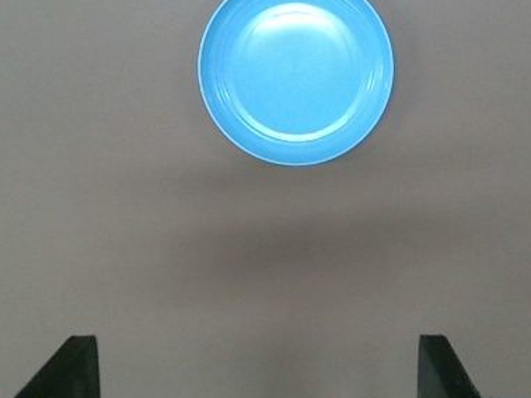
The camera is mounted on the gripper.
Q: In the image from the wrist camera, what shift lines the gripper up on the blue plate at (294, 48)?
A: Right 1.0 cm, up 12.4 cm
Q: Estimate how much forward motion is left before the fingertips come level with the blue plate at (294, 48).
A: Roughly 41.2 cm
